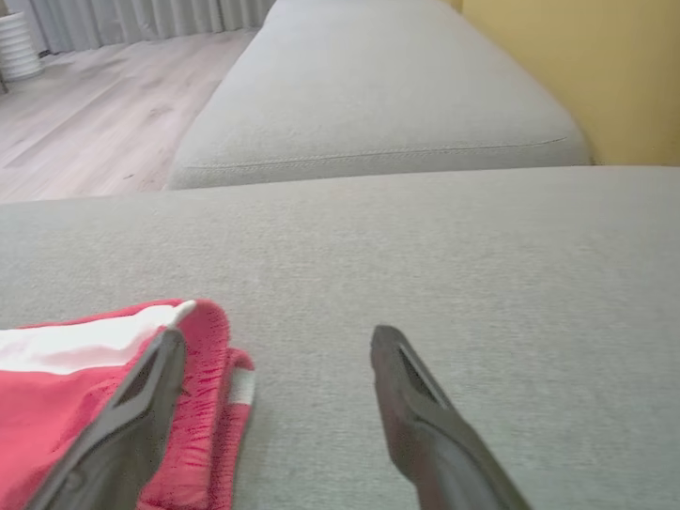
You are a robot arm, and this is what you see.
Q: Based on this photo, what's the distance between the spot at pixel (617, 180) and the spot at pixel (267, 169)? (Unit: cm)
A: 37.1 cm
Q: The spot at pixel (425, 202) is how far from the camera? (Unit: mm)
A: 394 mm.
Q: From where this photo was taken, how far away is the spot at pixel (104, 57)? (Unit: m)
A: 3.197 m from the camera.
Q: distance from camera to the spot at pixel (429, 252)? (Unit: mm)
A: About 327 mm.
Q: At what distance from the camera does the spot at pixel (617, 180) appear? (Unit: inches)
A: 16.7 in or so.
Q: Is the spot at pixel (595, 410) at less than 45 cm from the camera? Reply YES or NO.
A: YES
